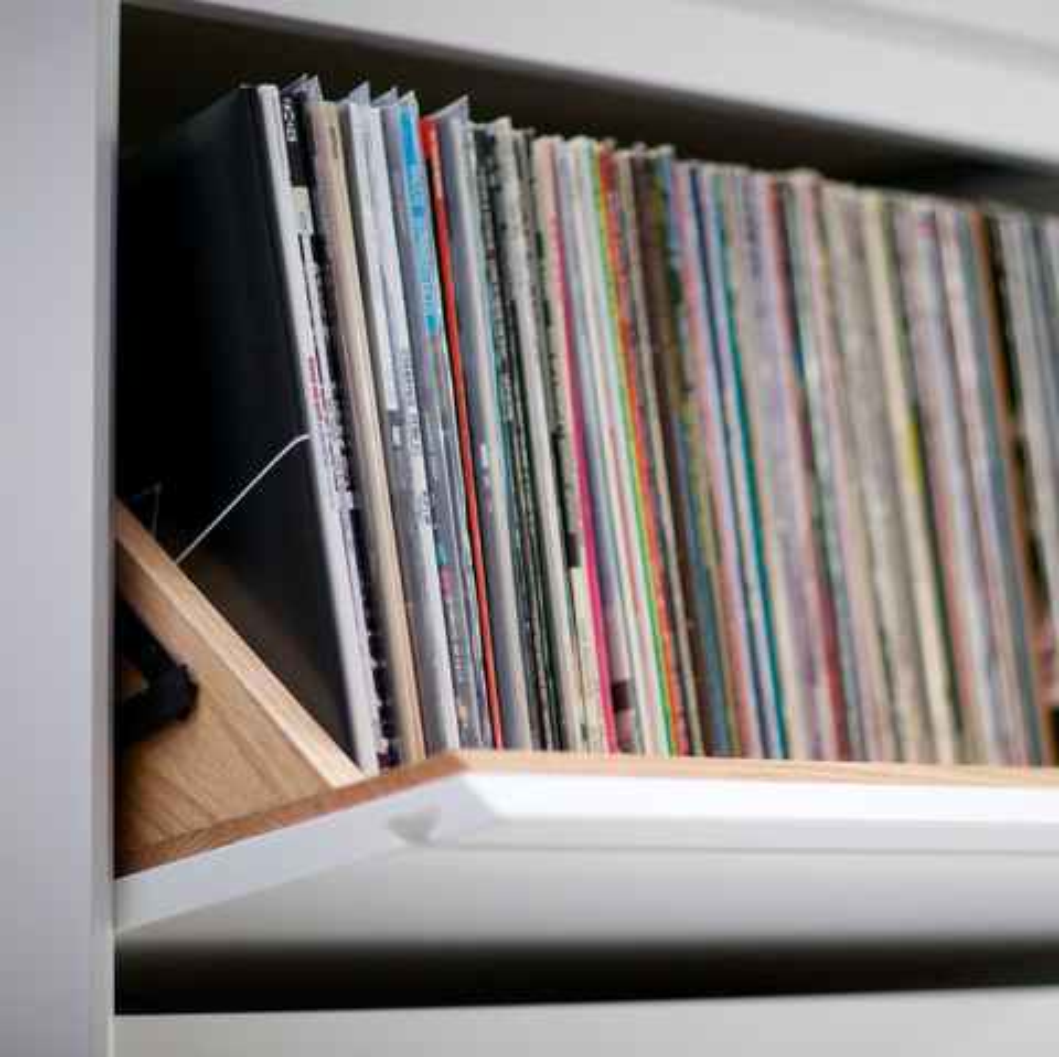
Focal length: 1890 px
**Question:** Which is the far one, the vinyl record sleeve at (221, 393) or point (929, 601)?
**Answer:** Point (929, 601)

**Question:** Which is the far one, point (996, 625) or point (102, 358)?
**Answer:** Point (996, 625)

**Question:** Which is the far one, point (1002, 749) or the black metal bracket at (157, 674)?
**Answer:** Point (1002, 749)

**Question:** Distance of the black metal bracket at (157, 674) relative to the vinyl record sleeve at (221, 393)?
**Answer:** About 13.9 cm

**Question:** how far between point (1002, 749) and point (929, 601)
**Answer:** About 10.3 cm

